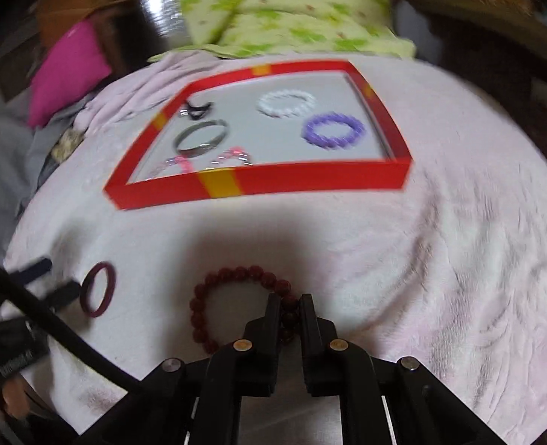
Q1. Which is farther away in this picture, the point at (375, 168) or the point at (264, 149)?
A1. That would be the point at (264, 149).

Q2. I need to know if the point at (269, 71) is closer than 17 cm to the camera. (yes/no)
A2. No

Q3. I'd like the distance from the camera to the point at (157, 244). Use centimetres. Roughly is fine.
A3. Around 17 cm.

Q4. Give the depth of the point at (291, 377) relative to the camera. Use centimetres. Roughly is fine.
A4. Looks like 10 cm.

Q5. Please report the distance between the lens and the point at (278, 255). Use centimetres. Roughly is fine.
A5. I'd estimate 14 cm.

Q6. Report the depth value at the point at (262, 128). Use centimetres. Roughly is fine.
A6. Approximately 22 cm.

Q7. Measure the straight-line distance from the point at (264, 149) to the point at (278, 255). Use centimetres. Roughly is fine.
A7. roughly 10 cm

